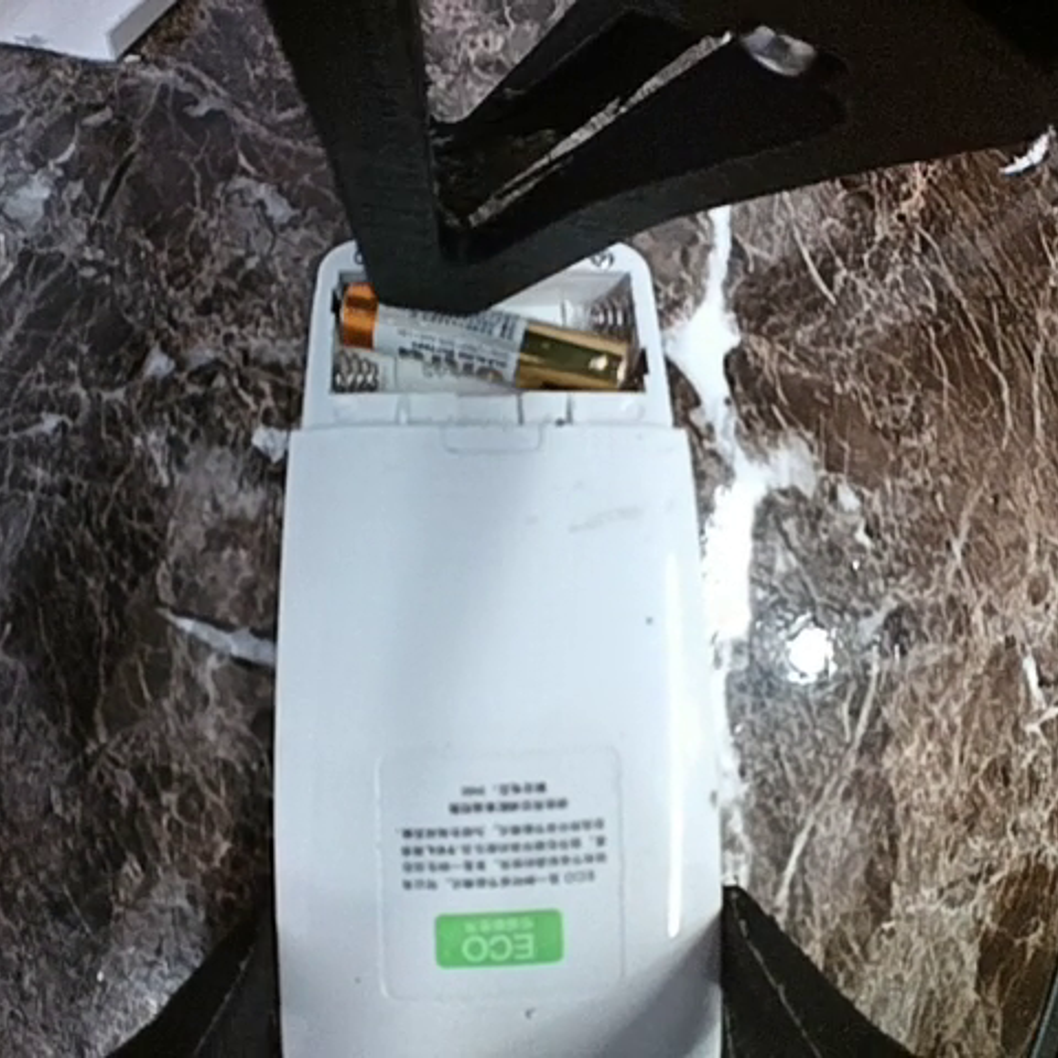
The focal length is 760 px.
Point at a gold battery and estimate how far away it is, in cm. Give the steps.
Pixel: (490, 342)
Edge pixels: (340, 309), (629, 377)
Size in the image = sqrt((629 - 340)^2 + (377 - 309)^2) = 297 px
Physical size: about 4.3 cm
Depth = focal length * physical size / size in the image = 760 * 4.3 / 297 = 11.0 cm
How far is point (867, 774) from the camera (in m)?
0.113
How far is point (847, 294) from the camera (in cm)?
13.8
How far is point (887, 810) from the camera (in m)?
0.112
